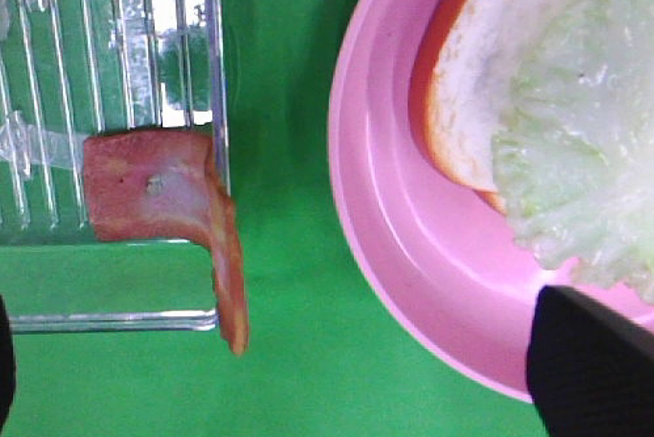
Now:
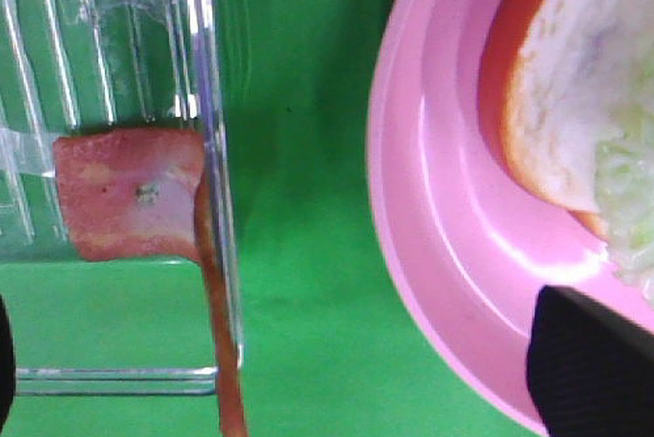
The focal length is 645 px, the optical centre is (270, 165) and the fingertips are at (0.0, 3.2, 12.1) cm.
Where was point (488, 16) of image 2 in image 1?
[414, 46]
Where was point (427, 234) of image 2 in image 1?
[375, 215]
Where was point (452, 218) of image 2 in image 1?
[393, 203]
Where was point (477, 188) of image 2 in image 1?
[411, 179]
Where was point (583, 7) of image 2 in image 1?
[476, 38]
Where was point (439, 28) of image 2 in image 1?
[379, 56]
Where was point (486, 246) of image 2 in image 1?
[419, 226]
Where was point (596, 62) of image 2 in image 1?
[487, 77]
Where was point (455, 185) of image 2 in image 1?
[394, 176]
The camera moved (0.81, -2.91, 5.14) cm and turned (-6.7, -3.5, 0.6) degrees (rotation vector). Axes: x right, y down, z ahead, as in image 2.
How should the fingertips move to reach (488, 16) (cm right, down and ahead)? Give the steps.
Match in image 1: (414, 46)
Lens distortion: small
Corrected for the turn = (414, 46) rotated by (6.7, 3.5, -0.6) degrees = (459, -39)
Parallax in y = -39 - 16 = -55 px
Pixels from centre = -39 - 165 = -204 px
Depth = (focal length * move down - pixels from centre * move ahead) / parallax = (645 * (-2.91) - (-204) * 5.14) / (-55) = (-1876.95 - (-1048.56)) / (-55) = -828.39 / (-55) = 15.1 cm
Right of the camera = (x - centre x) * depth / focal length = (488 - 270) * 15.1 / 645 = 5.1 cm
Down from the camera = (y - centre y) * depth / focal length = (16 - 165) * 15.1 / 645 = -3.5 cm
From the fingertips = (right, down, depth) - fingertips = (5.1, -3.5, 15.1) - (0.0, 3.2, 12.1) = (5.1, -6.7, 3.0) cm
Between the fingers? no
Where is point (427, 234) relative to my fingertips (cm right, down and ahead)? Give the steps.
Match in image 1: (375, 215)
Lens distortion: small
Corrected for the turn = (375, 215) rotated by (6.7, 3.5, -0.6) degrees = (416, 138)
Parallax in y = 138 - 234 = -96 px
Pixels from centre = 138 - 165 = -27 px
Depth = (focal length * move down - pixels from centre * move ahead) / parallax = (645 * (-2.91) - (-27) * 5.14) / (-96) = (-1876.95 - (-138.78)) / (-96) = -1738.17 / (-96) = 18.1 cm
Right of the camera = (x - centre x) * depth / focal length = (427 - 270) * 18.1 / 645 = 4.4 cm
Down from the camera = (y - centre y) * depth / focal length = (234 - 165) * 18.1 / 645 = 1.9 cm
From the fingertips = (right, down, depth) - fingertips = (4.4, 1.9, 18.1) - (0.0, 3.2, 12.1) = (4.4, -1.3, 6.0) cm
Between the fingers? no
